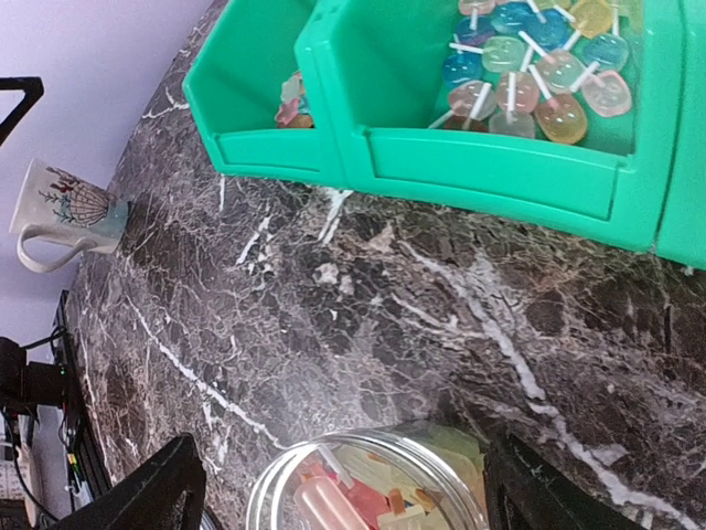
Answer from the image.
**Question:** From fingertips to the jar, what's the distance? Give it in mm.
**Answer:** 23mm

